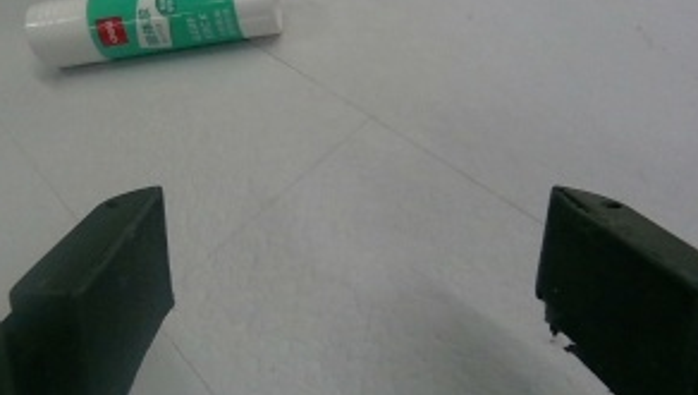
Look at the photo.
### How far back is pixel column 68, row 137 relative to pixel column 125, row 204, as seen by the camera?
a: 4.4 centimeters
b: 9.7 centimeters
c: 6.5 centimeters
b

### Pixel column 605, row 357 and pixel column 285, row 96: distance?
a: 13.3 centimeters
b: 7.4 centimeters
a

### I'd like to know which is nearer the camera: pixel column 249, row 94 or pixel column 605, row 357.
a: pixel column 605, row 357
b: pixel column 249, row 94
a

